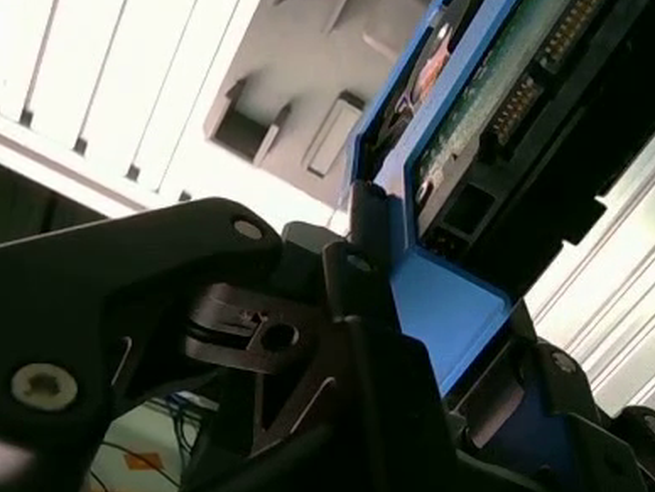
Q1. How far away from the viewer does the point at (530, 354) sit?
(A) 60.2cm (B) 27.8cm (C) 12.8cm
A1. C

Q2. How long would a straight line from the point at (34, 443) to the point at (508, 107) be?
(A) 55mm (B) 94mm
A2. B

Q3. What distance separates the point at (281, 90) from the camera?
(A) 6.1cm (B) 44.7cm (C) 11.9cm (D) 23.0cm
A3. B

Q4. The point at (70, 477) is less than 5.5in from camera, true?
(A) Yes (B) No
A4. A

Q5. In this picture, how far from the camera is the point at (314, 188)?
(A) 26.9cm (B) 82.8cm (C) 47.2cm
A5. C

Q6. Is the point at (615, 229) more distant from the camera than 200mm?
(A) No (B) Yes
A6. B

